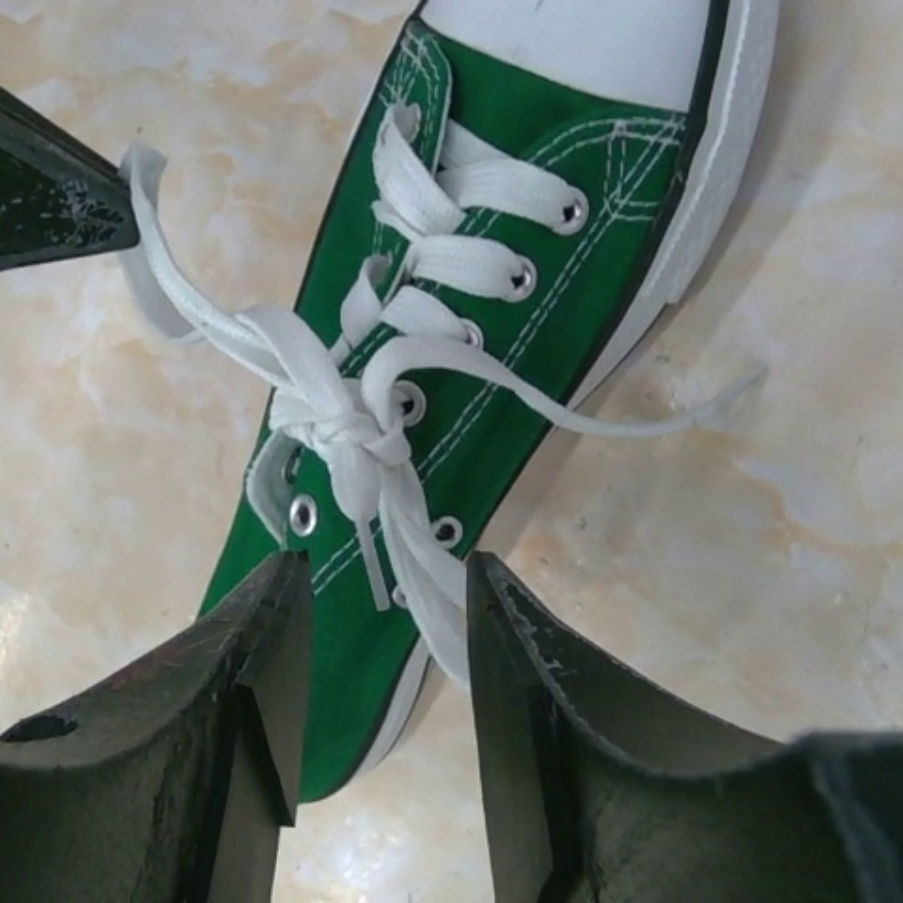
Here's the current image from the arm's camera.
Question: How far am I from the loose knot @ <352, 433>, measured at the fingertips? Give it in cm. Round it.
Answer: 3cm

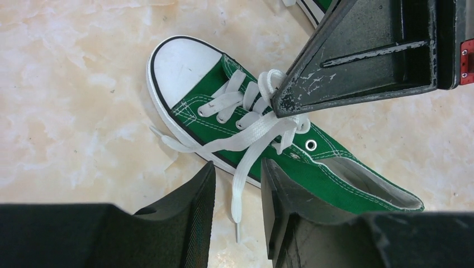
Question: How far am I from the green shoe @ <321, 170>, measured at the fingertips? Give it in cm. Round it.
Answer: 9cm

